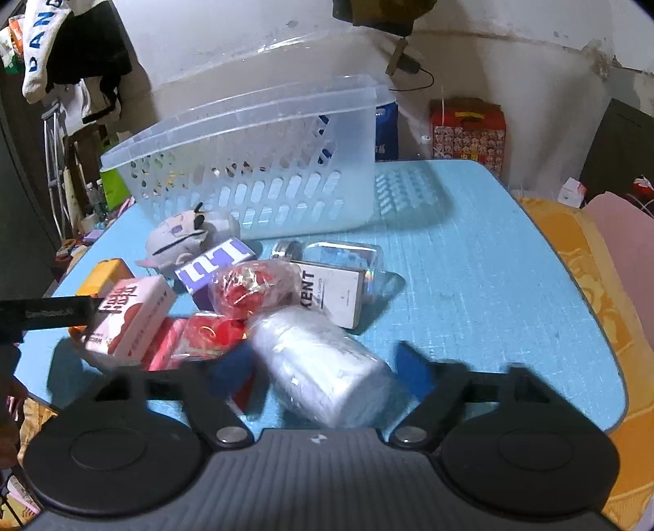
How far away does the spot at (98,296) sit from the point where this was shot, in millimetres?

190 mm.

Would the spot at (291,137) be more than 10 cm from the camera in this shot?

Yes.

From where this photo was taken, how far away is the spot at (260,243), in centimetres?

28.7 cm.

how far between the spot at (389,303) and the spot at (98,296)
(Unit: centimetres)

22.1 cm.

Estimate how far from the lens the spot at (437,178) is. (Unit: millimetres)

341 mm.

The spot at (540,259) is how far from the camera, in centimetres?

21.0 cm.

